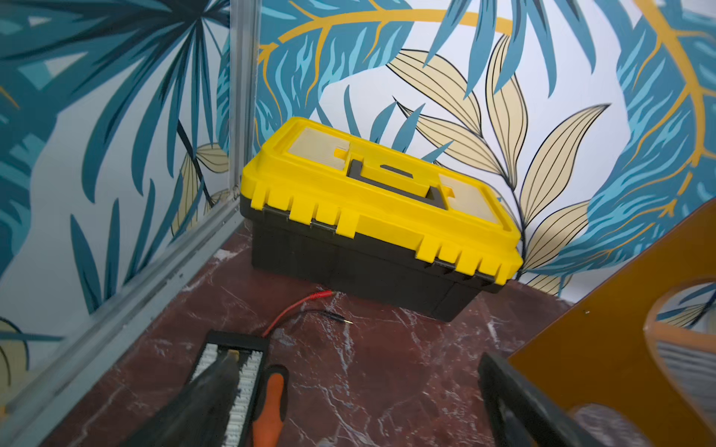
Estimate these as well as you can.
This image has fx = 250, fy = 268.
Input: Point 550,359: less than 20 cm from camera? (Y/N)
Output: N
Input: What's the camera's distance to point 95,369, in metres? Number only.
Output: 0.241
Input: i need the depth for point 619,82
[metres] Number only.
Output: 0.383
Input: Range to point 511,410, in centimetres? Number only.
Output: 7.7
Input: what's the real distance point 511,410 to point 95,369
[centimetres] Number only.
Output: 35.1
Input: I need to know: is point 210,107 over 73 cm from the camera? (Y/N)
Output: N
